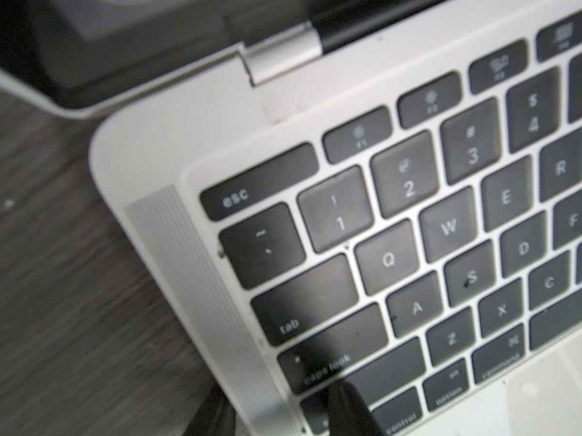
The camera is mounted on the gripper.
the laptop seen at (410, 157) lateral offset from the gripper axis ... Right 32mm
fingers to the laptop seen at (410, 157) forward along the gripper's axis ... 12mm
